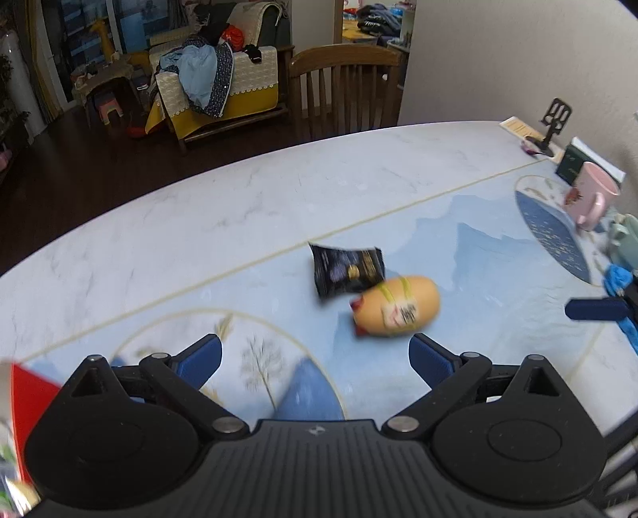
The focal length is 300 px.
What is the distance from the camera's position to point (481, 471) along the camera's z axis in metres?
0.04

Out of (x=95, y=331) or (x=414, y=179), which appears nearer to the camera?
(x=95, y=331)

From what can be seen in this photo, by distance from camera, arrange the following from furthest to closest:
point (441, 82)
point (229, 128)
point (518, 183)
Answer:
1. point (229, 128)
2. point (441, 82)
3. point (518, 183)

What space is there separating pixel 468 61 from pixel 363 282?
2.736ft

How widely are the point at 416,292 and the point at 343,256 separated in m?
0.07

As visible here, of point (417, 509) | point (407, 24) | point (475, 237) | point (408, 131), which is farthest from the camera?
point (407, 24)

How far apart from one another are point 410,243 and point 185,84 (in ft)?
4.82

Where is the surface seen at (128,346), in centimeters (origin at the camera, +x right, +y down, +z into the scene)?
(-18.4, 7.9, 24.5)

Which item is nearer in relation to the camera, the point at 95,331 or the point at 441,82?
the point at 95,331

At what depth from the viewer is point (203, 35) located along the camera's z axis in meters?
1.47

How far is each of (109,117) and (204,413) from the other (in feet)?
10.76

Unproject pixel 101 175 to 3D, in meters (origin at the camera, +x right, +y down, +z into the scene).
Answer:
(-1.497, -0.630, 1.619)

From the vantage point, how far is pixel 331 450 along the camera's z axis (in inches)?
2.07

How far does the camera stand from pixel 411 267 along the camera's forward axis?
0.30 m

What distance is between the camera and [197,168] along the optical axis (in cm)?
154.0

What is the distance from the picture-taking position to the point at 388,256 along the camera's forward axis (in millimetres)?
311

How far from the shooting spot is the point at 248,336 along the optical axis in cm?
25.8

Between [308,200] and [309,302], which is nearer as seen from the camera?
[309,302]

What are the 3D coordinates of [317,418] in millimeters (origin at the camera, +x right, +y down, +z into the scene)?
(1, 122, 216)

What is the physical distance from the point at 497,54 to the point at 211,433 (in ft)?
3.09

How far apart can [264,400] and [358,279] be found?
132 mm

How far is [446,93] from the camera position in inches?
30.96

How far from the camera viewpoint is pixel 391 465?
0.05m
